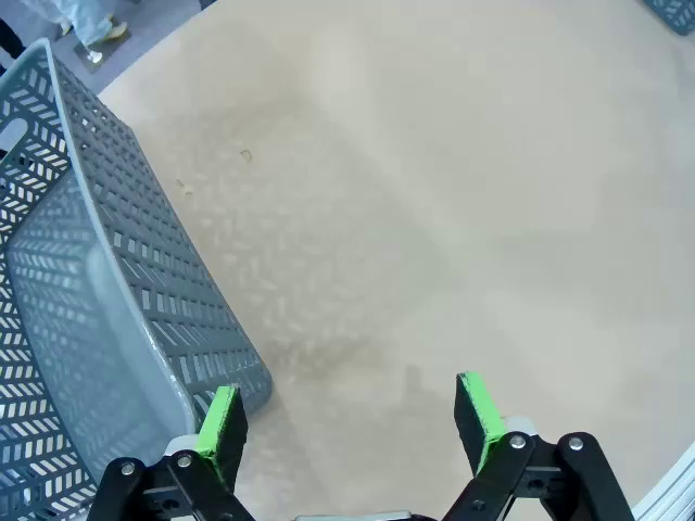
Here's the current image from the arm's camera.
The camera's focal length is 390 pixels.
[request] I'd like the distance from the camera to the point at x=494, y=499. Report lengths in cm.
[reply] 6.6
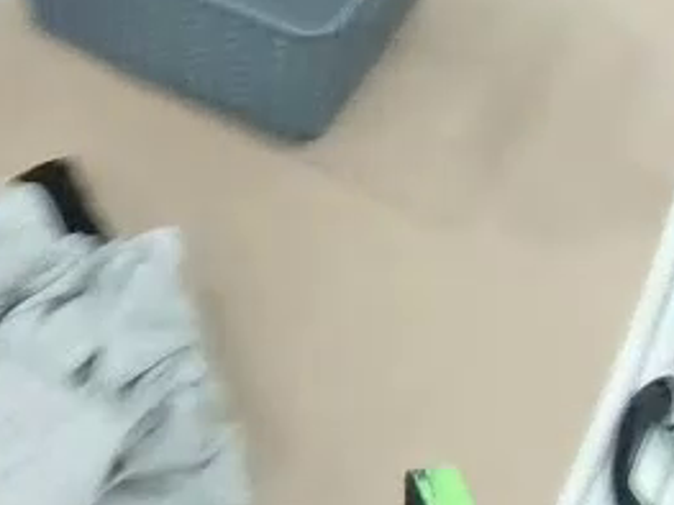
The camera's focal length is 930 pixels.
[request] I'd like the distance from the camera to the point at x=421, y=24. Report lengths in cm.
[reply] 75.6
